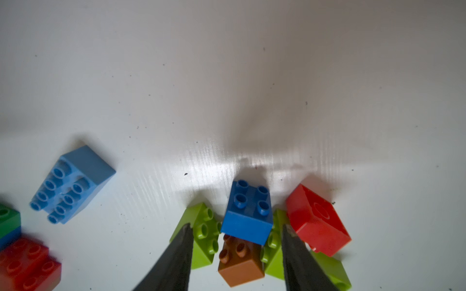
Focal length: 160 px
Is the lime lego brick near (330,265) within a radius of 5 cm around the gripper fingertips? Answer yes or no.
No
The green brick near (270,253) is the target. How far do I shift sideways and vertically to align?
Just 2.5 cm to the right and 3.4 cm down.
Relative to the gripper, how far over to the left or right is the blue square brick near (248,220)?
Probably 0.8 cm to the right.
